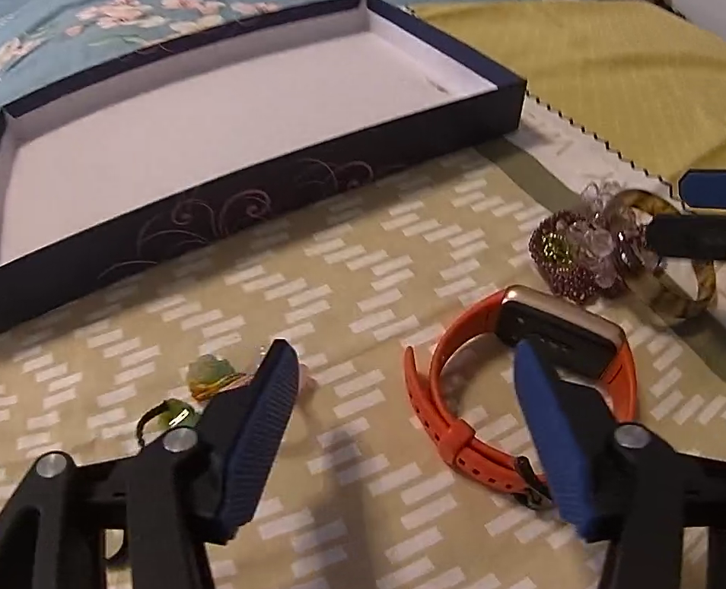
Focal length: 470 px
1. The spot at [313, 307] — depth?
17.1 centimetres.
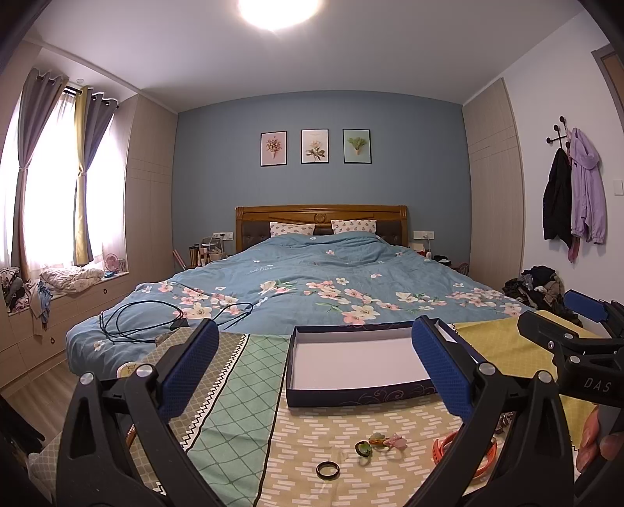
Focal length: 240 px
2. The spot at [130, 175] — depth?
180.0 centimetres.
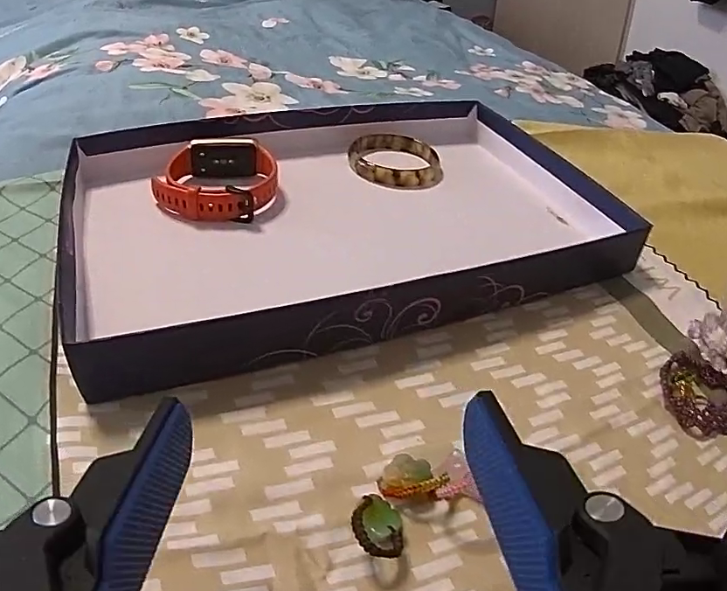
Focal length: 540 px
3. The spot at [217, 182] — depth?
31.3 centimetres.
